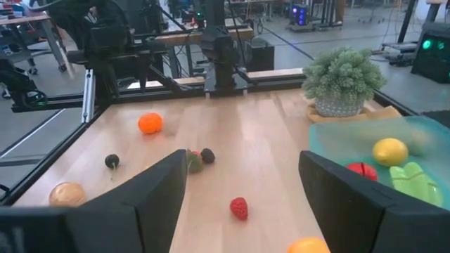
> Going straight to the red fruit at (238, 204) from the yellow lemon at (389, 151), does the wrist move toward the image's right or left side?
left
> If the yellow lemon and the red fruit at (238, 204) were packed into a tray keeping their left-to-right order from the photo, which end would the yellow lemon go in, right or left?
right
